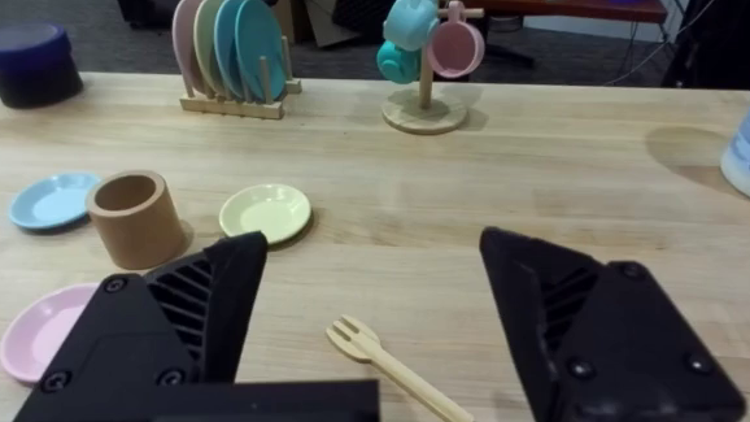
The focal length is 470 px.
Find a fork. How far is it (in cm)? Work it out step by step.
Pixel: (397, 369)
Edge pixels: (332, 324), (475, 421)
Size in the image = √((475 - 332)² + (421 - 324)²) = 173 px
Real size ≈ 11.2 cm
Depth = focal length · real size / size in the image = 470 · 11.2 / 173 = 30.4 cm
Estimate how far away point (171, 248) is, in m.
0.39
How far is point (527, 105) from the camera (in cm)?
59.2
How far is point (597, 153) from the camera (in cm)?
51.0
